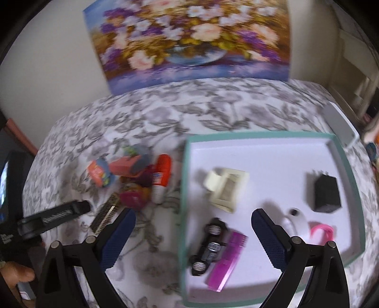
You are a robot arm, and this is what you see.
From pixel [113, 126] to the teal-rimmed white tray located at [260, 136] it is 33.4 cm.
Pixel [196, 122] appears at a camera distance of 27.6 cm.
The estimated distance from the black toy car located at [209, 246] to the orange-and-white tube located at [161, 177] is 11.6 cm.
In camera coordinates, the teal-rimmed white tray located at [260, 136] has a depth of 20.9 cm.
The photo places the orange-and-white tube located at [161, 177] at a depth of 20.6 cm.
Measured from the camera, pixel [119, 244] is 7.6 cm away.
As far as I can tell, the black toy car located at [209, 246] is 13.7 cm from the camera.
